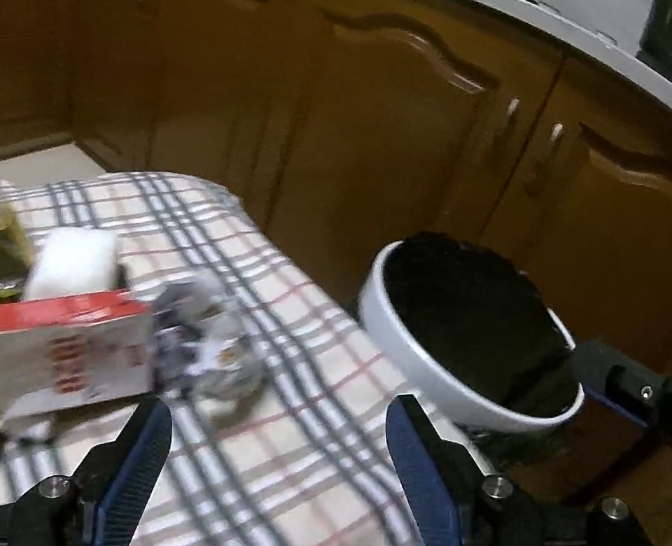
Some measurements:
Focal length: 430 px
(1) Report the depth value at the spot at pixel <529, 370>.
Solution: 29.8 centimeters
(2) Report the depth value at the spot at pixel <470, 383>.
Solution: 26.3 centimeters
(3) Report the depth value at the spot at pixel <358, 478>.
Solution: 20.7 centimeters
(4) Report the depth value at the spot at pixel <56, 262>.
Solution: 21.5 centimeters
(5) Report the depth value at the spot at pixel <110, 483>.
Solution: 6.9 centimeters
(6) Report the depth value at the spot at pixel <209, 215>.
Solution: 34.9 centimeters
